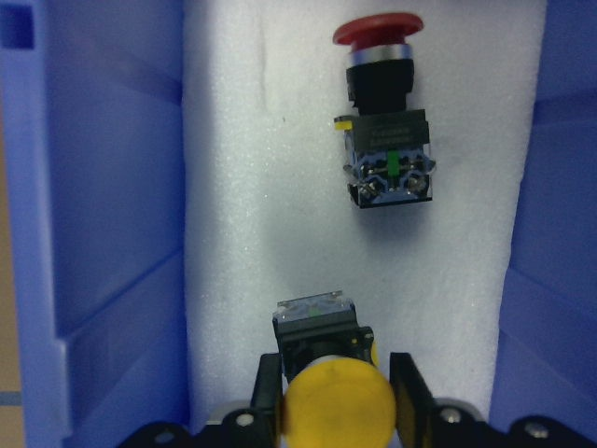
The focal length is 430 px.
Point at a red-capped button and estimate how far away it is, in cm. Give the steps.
Position in the image: (388, 28)
Edges: (333, 37), (423, 23)
Apparent span = sqrt((423 - 333)^2 + (37 - 23)^2) = 91 px
Real span: about 3.7 cm
Depth = focal length * real span / apparent span = 430 * 3.7 / 91 = 17.5 cm
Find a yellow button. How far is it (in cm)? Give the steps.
Position in the image: (339, 401)
Edges: (284, 403), (395, 403)
Apparent span = 395 - 284 = 111 px
Real span: about 3.5 cm
Depth = focal length * real span / apparent span = 430 * 3.5 / 111 = 13.6 cm
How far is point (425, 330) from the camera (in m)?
0.229
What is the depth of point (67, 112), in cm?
11.9
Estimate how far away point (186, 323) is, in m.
0.230
